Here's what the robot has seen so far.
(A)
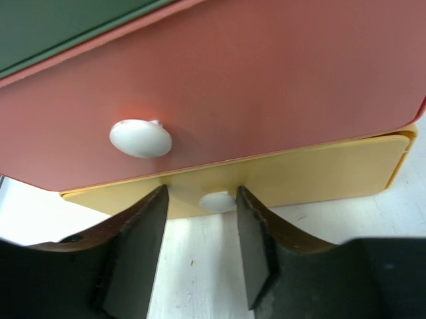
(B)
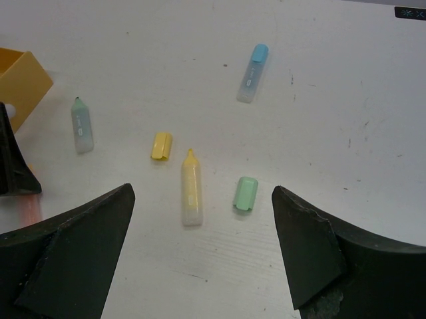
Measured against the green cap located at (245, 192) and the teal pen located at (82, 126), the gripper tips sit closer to the green cap.
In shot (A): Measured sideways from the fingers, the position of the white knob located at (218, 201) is 0.4 in to the right.
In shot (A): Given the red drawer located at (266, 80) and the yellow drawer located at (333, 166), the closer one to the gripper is the yellow drawer.
